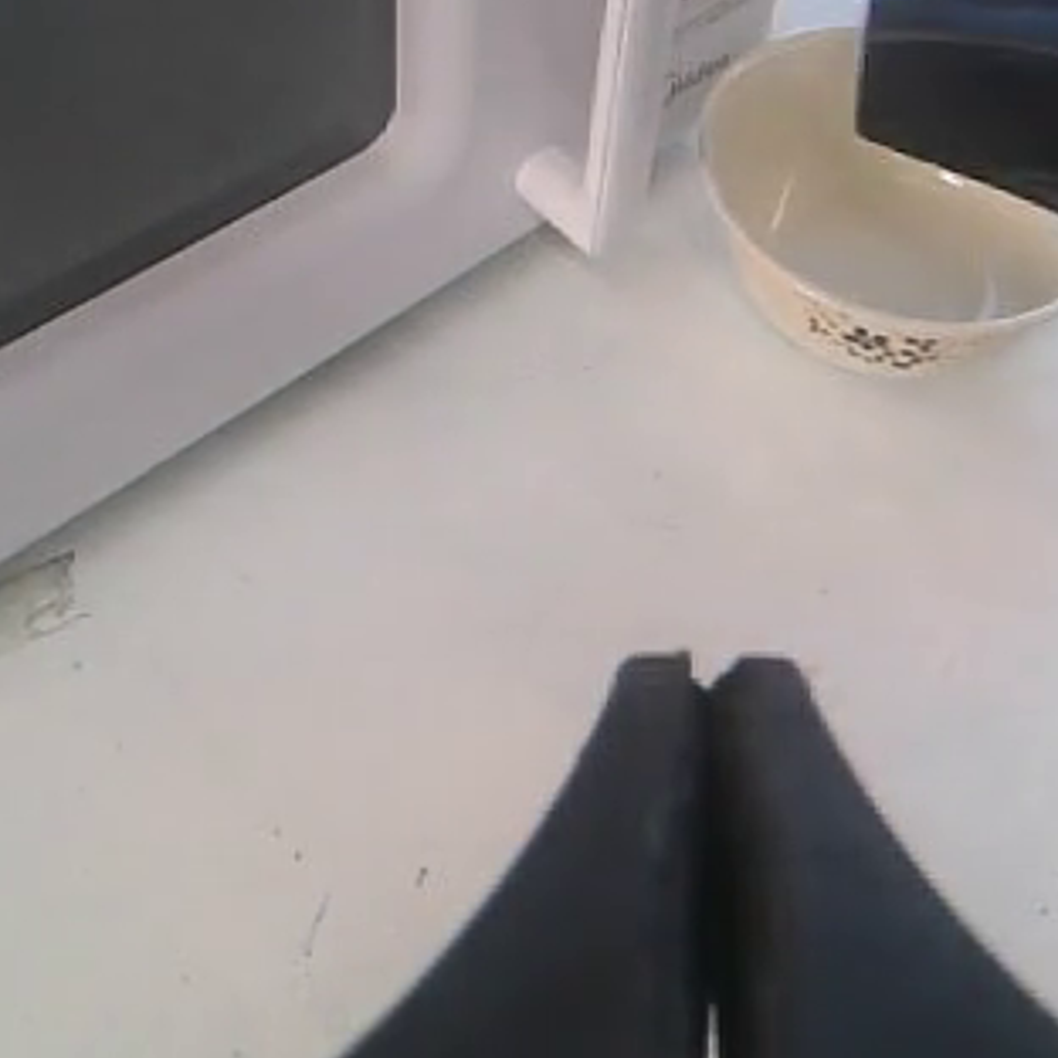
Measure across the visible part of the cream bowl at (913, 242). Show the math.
Actual span ≈ 11.2 cm
Edge pixels: (714, 95), (1004, 341)
Span in the image = sqrt((1004 - 714)^2 + (341 - 95)^2) = 380 px
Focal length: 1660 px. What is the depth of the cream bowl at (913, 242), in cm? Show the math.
Distance from the camera = focal length * actual span / span in the image = 1660 * 11.2 / 380 = 48.9 cm
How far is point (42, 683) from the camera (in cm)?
39.6
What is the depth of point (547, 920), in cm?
8.2
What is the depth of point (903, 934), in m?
0.081
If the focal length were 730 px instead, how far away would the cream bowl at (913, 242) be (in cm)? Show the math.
Distance from the camera = focal length * actual span / span in the image = 730 * 11.2 / 380 = 21.5 cm
